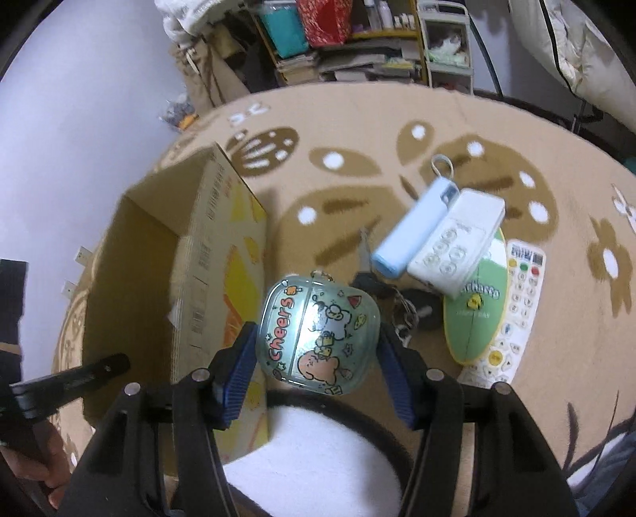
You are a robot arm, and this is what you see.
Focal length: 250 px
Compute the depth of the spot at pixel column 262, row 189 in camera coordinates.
28.9 cm
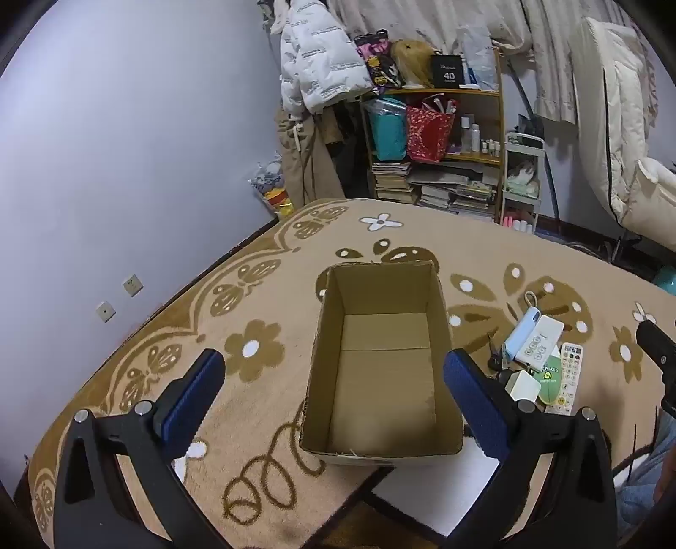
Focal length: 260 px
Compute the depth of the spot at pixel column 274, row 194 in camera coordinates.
136.7 cm
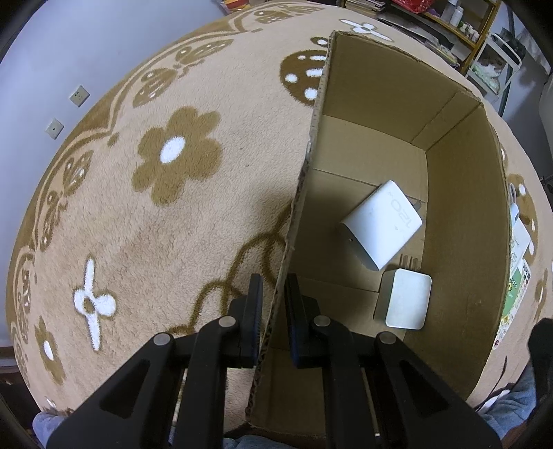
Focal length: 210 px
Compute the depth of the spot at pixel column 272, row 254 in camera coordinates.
18.2 cm
